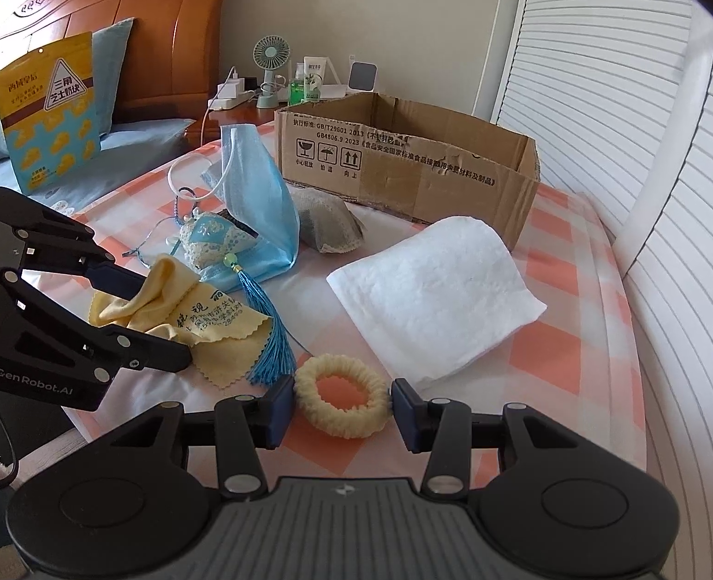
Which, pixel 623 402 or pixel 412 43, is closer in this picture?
pixel 623 402

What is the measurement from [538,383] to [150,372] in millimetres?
229

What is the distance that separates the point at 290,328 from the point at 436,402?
12.1cm

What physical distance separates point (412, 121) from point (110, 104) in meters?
0.853

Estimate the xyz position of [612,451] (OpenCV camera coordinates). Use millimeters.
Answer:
(160, 97, 150)

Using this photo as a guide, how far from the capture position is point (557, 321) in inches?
9.16

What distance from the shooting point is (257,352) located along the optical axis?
178 millimetres

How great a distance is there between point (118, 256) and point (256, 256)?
0.127 m

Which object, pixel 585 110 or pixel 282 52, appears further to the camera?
pixel 282 52

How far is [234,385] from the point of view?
0.163 meters

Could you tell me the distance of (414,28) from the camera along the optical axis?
2.669ft

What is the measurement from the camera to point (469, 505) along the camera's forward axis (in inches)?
1.97

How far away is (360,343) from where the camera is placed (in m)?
0.200

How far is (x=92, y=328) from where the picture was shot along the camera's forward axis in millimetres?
111

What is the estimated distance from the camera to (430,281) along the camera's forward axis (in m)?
0.209

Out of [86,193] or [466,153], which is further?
[86,193]

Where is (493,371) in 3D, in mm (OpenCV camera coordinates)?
(82, 48, 190)
